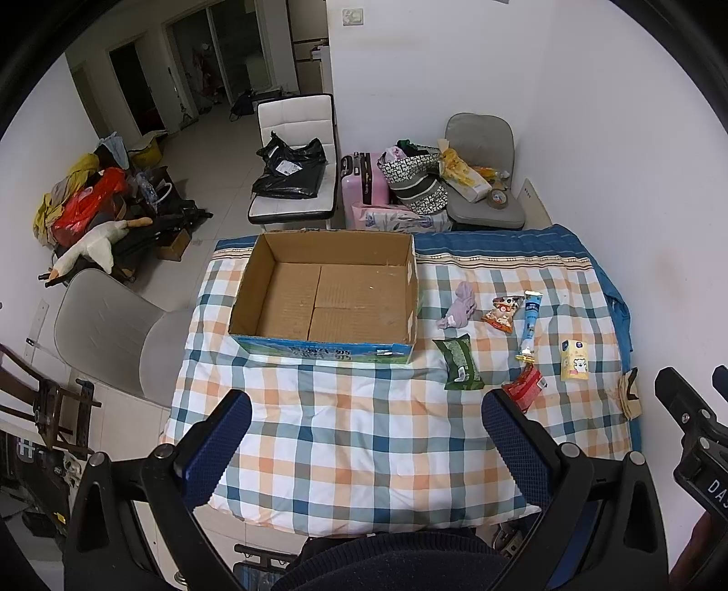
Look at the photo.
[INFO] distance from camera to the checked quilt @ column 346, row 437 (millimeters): 463
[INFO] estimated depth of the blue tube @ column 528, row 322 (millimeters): 547
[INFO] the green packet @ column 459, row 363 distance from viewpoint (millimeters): 505
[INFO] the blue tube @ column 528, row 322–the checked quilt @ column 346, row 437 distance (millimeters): 454
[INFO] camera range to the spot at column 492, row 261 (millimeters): 650
